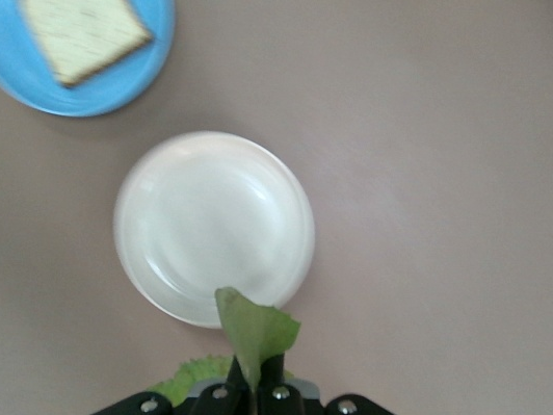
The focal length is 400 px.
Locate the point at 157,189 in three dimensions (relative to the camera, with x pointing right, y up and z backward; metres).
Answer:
(-0.124, 0.018, -0.425)

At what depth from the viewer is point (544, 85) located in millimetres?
405

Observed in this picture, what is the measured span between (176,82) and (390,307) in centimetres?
33.0

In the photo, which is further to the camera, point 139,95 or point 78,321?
point 78,321

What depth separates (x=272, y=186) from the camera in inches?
16.38

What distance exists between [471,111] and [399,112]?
0.244 feet

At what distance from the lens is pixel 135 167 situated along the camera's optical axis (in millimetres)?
432

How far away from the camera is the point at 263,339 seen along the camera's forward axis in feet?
0.48

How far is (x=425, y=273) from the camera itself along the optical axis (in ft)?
1.40

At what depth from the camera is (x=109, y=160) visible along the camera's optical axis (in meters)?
0.44

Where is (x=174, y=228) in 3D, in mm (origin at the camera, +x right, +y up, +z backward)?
(-109, -22, -431)

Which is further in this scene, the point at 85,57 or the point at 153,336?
the point at 153,336

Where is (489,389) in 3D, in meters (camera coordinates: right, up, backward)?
(0.237, -0.203, -0.433)

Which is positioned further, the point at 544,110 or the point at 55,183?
the point at 55,183

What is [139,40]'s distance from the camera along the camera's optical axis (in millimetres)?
401

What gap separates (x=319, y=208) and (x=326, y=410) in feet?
1.06

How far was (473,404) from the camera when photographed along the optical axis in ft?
1.43

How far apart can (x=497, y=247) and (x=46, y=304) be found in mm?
501

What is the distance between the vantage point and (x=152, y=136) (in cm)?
43.0

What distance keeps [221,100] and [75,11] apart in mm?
161

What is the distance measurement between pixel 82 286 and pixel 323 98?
33.4 cm
